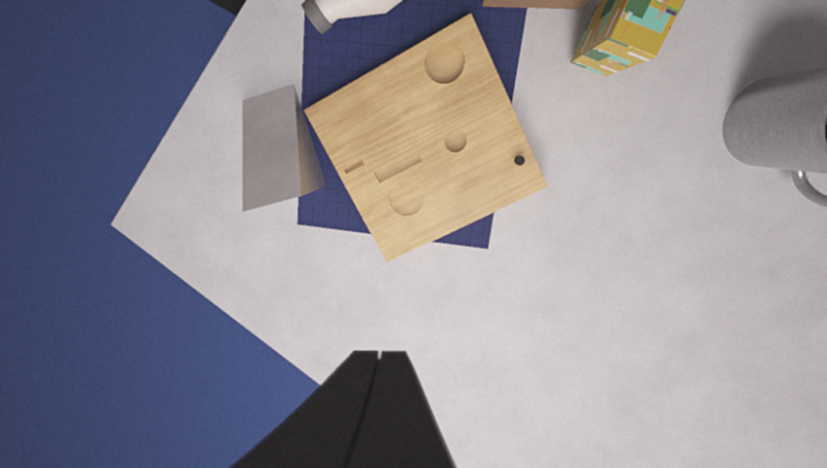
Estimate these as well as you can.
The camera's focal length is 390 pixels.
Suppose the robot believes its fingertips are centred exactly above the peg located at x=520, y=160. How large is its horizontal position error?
91 millimetres
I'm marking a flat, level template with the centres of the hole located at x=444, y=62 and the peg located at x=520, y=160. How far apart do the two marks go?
122 millimetres
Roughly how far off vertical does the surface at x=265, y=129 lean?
55 deg
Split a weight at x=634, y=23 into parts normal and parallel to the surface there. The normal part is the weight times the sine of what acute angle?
90 deg
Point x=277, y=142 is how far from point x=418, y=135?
144 millimetres
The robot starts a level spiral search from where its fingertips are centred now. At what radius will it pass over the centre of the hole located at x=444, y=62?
125 millimetres
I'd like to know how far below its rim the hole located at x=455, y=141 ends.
7 millimetres
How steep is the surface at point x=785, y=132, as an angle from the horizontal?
90 deg
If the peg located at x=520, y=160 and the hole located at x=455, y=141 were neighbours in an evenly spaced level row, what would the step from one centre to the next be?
68 millimetres
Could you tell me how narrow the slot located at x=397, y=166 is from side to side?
13 millimetres
